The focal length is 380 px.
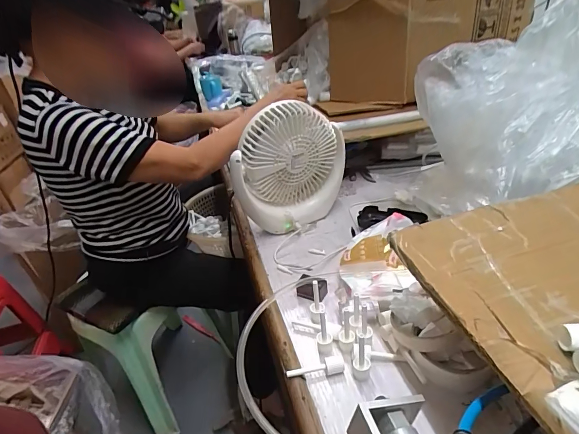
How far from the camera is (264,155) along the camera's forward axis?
0.60 meters

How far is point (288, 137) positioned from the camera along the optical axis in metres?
0.59

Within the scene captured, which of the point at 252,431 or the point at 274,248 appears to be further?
the point at 252,431

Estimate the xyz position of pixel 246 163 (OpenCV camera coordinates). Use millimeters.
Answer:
(-68, -85, 609)

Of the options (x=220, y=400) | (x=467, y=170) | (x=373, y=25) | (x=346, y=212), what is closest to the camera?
(x=467, y=170)

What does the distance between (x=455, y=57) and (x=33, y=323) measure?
1473 millimetres

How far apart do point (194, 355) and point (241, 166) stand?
103.1 centimetres

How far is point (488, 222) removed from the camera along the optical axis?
0.40m

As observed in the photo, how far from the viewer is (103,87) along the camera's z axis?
98.0 cm

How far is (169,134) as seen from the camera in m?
1.04

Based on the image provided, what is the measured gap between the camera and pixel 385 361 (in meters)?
0.44

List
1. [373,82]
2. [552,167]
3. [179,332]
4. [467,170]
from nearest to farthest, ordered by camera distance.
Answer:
[552,167] < [467,170] < [373,82] < [179,332]

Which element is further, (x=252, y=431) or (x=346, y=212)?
(x=252, y=431)

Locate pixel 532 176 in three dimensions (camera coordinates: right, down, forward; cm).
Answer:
(29.8, -5.0, 46.6)

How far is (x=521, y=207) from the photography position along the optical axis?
1.369 feet

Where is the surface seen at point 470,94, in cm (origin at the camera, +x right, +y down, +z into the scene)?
(23.6, -16.0, 49.6)

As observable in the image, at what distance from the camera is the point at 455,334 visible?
398 mm

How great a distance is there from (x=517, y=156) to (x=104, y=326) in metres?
0.90

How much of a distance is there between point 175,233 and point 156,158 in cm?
27.4

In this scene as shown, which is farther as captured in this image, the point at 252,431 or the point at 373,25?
the point at 252,431

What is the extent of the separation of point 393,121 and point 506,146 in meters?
0.28

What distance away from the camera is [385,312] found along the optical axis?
18.79 inches

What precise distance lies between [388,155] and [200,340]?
39.46 inches
